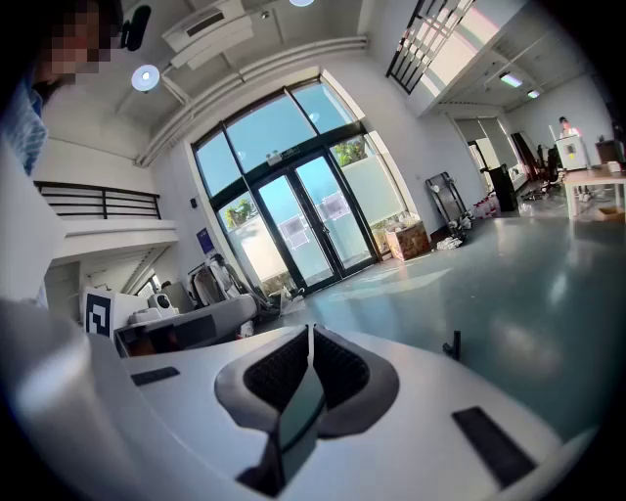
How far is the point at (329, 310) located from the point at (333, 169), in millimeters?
2473
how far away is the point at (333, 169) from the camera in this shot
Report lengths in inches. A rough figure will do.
101
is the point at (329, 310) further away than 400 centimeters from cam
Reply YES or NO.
NO
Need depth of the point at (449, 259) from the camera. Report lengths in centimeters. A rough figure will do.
154
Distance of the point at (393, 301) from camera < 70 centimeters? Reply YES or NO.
NO
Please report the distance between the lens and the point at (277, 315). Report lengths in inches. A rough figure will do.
100
